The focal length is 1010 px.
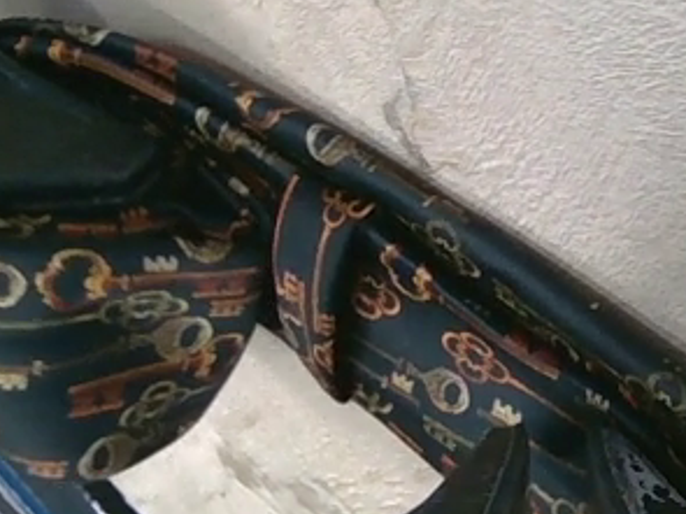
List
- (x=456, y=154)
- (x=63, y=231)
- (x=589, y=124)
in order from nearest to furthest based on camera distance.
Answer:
(x=589, y=124) → (x=456, y=154) → (x=63, y=231)

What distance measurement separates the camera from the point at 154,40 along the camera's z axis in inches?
7.42

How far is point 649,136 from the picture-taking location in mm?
113

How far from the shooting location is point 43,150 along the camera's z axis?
0.17 meters

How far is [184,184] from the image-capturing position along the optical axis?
180 mm

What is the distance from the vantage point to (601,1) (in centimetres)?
10.8

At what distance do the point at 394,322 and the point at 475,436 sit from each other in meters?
0.02

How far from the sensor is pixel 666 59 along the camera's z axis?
10.5cm

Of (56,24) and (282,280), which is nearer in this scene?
(282,280)

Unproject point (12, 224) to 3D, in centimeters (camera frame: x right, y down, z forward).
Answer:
(-4.8, -0.5, 16.5)

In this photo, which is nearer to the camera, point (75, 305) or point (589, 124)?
point (589, 124)

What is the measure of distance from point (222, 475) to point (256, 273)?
12.7 cm

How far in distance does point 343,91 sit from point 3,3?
10.5cm

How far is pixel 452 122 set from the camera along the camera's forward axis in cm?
13.9

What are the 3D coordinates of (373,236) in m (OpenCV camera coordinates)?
(0.005, -0.003, 0.156)

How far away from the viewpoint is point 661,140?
11.2cm

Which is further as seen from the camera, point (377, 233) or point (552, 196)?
point (377, 233)

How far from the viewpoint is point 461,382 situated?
15.8cm

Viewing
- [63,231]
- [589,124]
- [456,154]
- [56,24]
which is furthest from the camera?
[56,24]

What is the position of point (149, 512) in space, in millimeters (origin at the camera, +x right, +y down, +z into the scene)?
(-61, 84, 363)

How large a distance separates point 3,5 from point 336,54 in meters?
0.11

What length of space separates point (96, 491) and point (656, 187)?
31.7cm

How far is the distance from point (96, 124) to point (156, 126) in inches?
0.41
